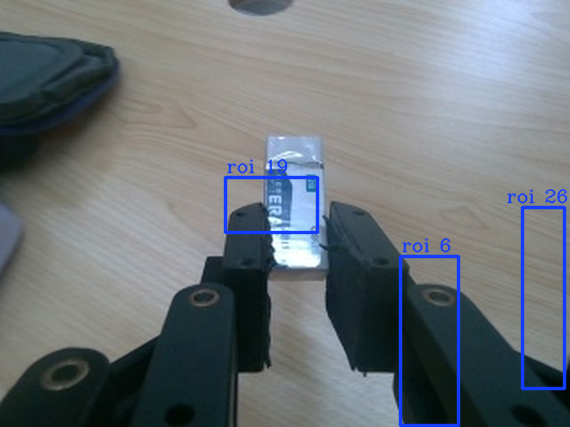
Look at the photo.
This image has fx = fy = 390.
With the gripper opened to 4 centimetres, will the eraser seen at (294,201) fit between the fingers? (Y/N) Y.
